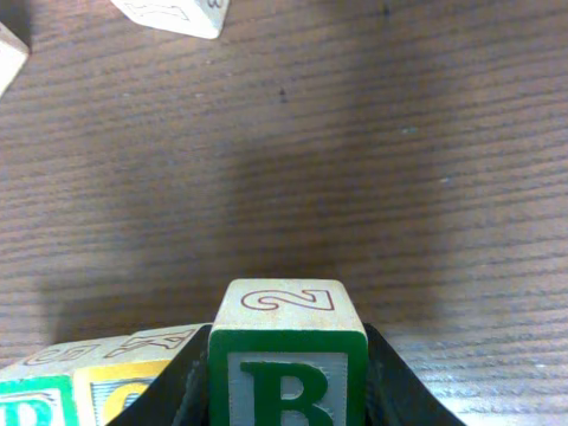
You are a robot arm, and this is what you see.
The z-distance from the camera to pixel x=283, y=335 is 0.071 m.
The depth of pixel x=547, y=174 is 0.107 m.
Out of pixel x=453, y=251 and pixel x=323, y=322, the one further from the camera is pixel x=453, y=251.
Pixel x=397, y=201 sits 0.112 m from the camera.
